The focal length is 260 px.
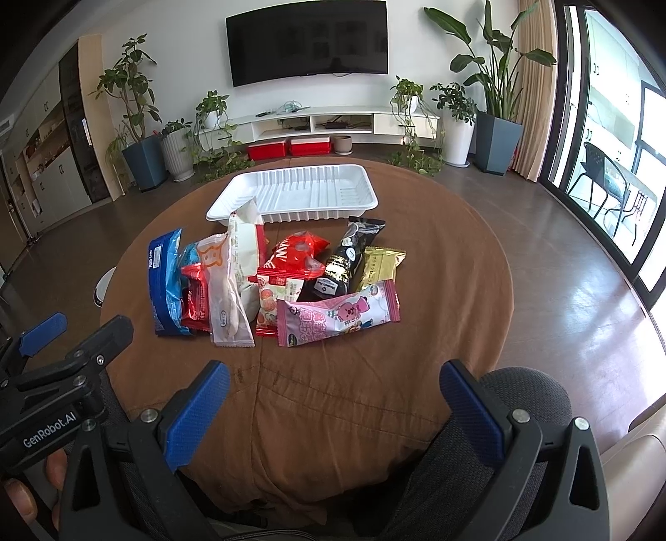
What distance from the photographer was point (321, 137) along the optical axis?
1.879m

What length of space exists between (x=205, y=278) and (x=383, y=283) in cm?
16.7

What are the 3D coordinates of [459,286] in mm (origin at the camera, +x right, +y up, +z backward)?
(132, 2, -247)

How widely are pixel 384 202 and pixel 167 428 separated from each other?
38.3 cm

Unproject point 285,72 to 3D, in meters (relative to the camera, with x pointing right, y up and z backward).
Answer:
(-0.411, 1.825, -1.543)

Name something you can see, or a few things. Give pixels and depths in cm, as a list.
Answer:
- pink pack [336,318]: 22.0 cm
- black pack [347,260]: 26.3 cm
- empty white tray [224,208]: 38.2 cm
- gold pack [380,264]: 27.0 cm

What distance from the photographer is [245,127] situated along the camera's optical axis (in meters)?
1.690

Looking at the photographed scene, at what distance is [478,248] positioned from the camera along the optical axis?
28.3 cm

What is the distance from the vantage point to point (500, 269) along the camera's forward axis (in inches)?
10.10

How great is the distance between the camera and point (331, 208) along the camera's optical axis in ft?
1.128

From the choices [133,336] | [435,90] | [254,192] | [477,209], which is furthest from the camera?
[435,90]

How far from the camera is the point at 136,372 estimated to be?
19.0 centimetres

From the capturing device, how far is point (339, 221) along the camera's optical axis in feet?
1.152

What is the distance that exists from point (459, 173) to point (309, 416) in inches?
83.70

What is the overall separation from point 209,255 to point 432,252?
0.241 meters

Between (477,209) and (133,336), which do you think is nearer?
(133,336)

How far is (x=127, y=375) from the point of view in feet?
0.610

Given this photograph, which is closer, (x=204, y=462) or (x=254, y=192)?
(x=204, y=462)
